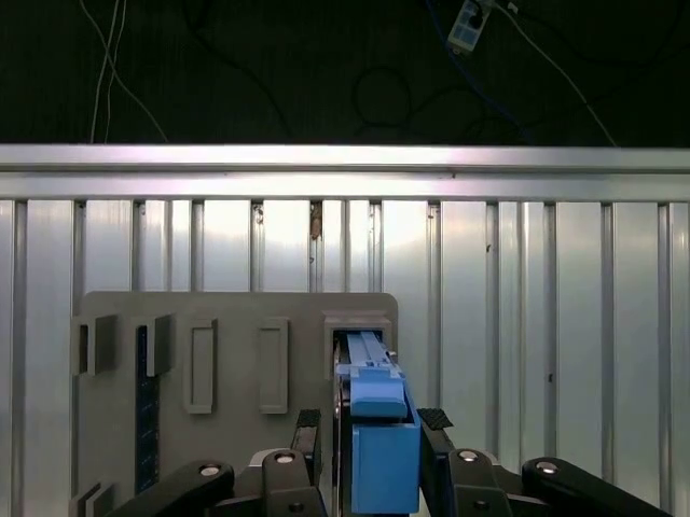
Prompt: Looking at this photo, is the blue rail at (377,442) farther from the camera than the spot at pixel (573,375)? True or false?
Response: false

Prompt: Which is nearer in depth, the spot at pixel (400,128) or the spot at pixel (597,459)?
Response: the spot at pixel (597,459)

Prompt: What's the distance to the spot at pixel (223,107) from the camera position?
Response: 111.7 centimetres

